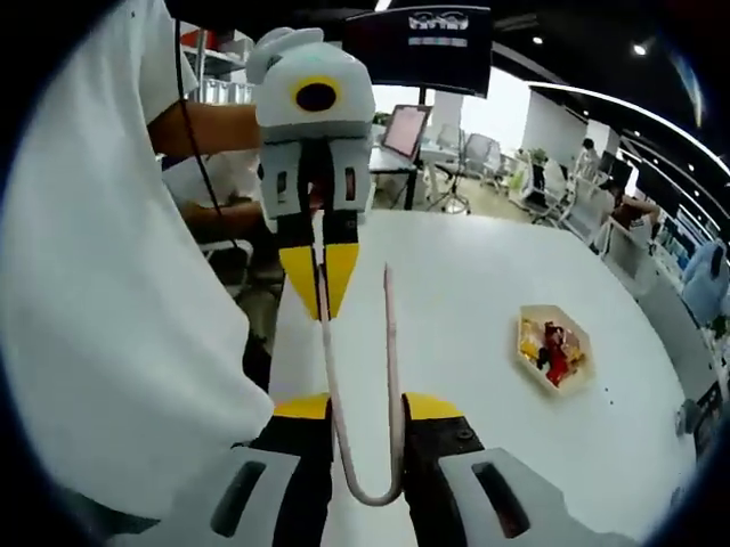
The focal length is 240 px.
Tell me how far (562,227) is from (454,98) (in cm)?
359.4

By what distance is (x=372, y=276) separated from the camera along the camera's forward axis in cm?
47.9

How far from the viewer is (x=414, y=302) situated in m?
0.43

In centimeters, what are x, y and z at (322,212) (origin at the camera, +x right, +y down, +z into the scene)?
(-13.9, -20.7, 68.3)

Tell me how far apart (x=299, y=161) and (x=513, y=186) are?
4.23m

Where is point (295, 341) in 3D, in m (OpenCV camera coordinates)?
(-0.112, 0.089, 0.349)

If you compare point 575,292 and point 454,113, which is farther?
point 454,113

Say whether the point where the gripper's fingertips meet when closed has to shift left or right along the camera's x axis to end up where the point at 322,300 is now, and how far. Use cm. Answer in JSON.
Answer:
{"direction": "left", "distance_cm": 4.0}

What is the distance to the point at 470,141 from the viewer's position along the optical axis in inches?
95.62

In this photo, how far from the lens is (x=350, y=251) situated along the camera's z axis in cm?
14.6

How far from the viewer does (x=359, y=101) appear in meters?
0.11

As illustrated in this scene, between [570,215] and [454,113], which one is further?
[454,113]

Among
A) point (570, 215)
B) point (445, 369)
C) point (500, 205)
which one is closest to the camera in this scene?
point (445, 369)

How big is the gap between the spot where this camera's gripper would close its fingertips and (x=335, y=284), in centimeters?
6.5

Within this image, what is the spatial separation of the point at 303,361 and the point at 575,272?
0.82 meters

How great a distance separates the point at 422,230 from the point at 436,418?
2.005 feet

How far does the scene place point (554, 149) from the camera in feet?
12.62

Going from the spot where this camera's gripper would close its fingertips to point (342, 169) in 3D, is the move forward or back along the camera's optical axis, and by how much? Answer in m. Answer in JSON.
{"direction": "forward", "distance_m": 0.022}

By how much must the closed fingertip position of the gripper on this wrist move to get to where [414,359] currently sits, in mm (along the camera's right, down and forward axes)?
(55, 59, 214)

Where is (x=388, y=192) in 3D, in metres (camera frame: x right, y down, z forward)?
(0.229, -1.104, 2.789)

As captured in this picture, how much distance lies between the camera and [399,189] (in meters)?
2.48

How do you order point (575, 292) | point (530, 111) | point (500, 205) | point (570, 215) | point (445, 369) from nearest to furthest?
point (445, 369), point (575, 292), point (570, 215), point (500, 205), point (530, 111)

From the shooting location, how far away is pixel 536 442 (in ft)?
0.75

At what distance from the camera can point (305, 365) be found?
1.053ft

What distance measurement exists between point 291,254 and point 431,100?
508.0cm

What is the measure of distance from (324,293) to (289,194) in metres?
0.07

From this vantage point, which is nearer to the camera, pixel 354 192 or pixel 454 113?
pixel 354 192
